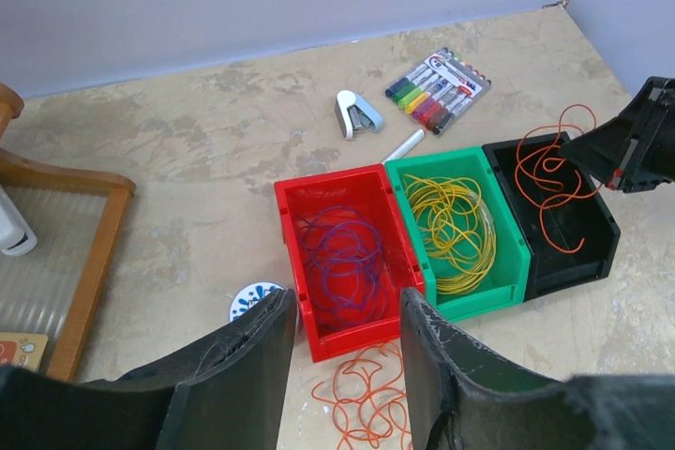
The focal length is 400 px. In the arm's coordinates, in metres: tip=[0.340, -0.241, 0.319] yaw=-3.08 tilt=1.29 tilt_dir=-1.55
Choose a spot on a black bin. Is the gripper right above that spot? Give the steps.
Black bin: pixel (581, 219)
Going straight down, the gripper lands at: (316, 381)
Gap right in the picture ≈ 0.308 m
Gap up in the picture ≈ 0.182 m
Picture right, in the arm's axes = (cos(yaw), sin(yaw)) = (cos(-3.08), sin(-3.08)) = (-0.998, -0.062)
Picture up, in the arm's axes = (-sin(yaw), cos(yaw)) = (0.062, -0.998)
Move = gap right × picture right + gap up × picture up = 0.308 × (-0.998, -0.062) + 0.182 × (0.062, -0.998) = (-0.296, -0.201) m
New position = tip + move = (0.340, -0.241) + (-0.296, -0.201) = (0.044, -0.442) m
Length of the move = √((-0.296)² + (-0.201)²) = 0.358 m
Lined up (within 0.02 m)? 0.358 ≥ 0.02, so no
